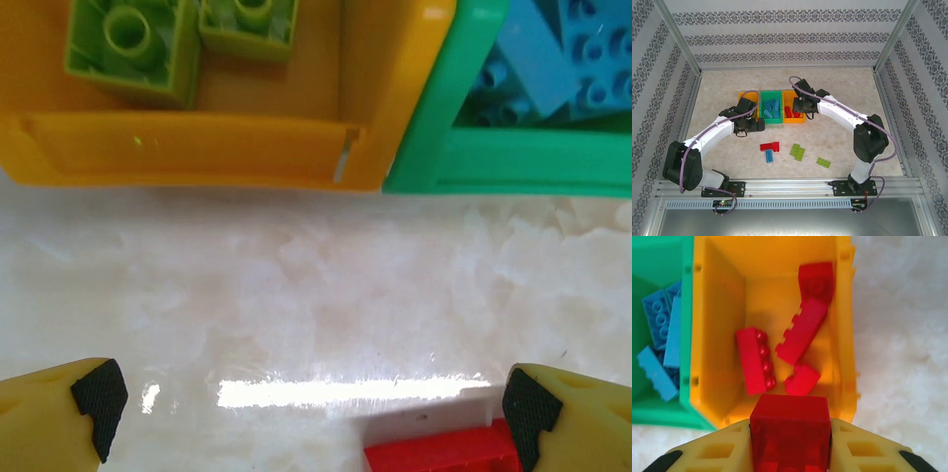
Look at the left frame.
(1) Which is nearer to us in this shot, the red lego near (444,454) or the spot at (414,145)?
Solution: spot at (414,145)
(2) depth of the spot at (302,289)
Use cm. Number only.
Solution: 16.9
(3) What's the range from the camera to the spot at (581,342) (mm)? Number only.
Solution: 190
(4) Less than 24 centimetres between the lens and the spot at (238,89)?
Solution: yes
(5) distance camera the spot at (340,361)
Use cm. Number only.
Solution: 17.5
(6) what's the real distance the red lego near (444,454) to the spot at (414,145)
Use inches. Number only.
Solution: 5.4
